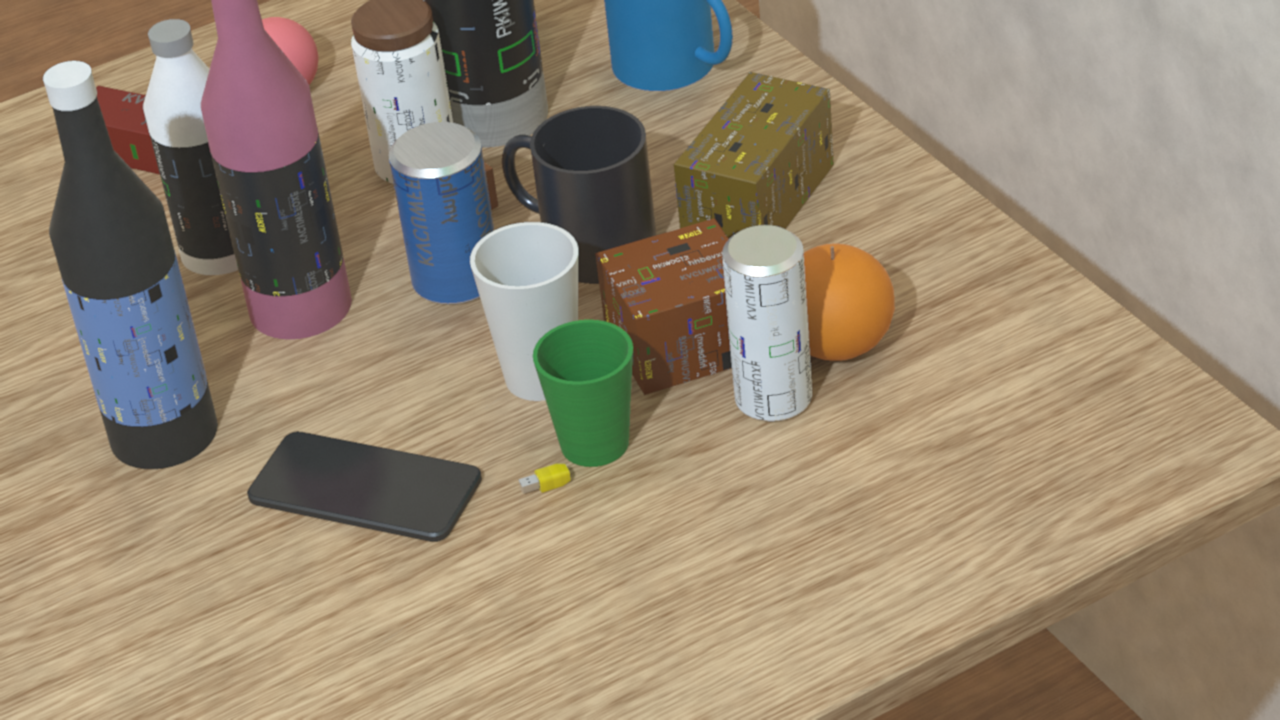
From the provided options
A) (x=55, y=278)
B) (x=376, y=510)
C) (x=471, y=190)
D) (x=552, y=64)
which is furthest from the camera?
(x=552, y=64)

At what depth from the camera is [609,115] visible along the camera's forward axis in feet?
6.42

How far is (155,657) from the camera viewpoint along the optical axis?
1705 millimetres

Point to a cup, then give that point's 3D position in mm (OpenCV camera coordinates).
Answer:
(525,294), at (-76, -44, 1790)

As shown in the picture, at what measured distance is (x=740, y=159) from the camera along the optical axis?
1.94m

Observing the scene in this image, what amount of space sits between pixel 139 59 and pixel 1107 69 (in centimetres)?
79.9

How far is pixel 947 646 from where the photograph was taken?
1653 mm

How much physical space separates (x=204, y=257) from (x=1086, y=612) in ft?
3.15

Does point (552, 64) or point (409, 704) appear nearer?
point (409, 704)

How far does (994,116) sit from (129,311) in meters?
0.86

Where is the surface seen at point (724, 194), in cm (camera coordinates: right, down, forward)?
(6.1, -12.0, 193.8)

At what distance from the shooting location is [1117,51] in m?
2.09

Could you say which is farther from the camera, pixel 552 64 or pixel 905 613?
pixel 552 64

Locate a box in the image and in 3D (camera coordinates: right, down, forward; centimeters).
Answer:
(670,304), at (2.1, -3.8, 182.3)

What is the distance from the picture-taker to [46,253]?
6.719 feet

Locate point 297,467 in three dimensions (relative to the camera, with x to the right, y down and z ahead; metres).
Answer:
(-0.233, 0.073, 1.821)

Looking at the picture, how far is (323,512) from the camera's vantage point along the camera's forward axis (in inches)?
70.27

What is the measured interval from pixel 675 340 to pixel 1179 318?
52.9 centimetres

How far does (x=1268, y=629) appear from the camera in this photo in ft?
7.35
